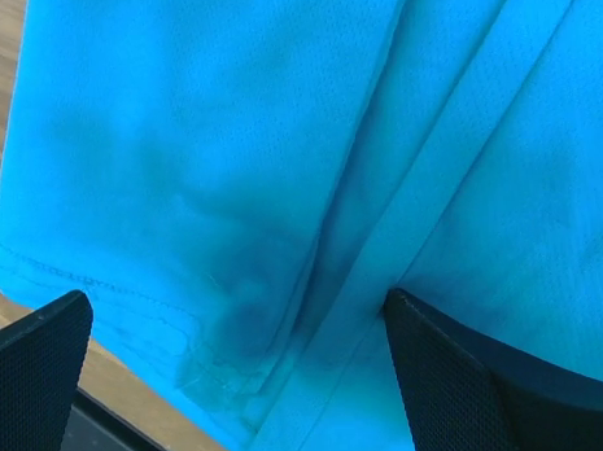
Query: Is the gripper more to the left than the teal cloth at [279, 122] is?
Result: yes
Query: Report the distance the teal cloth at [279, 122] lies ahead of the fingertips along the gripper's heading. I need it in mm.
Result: 34
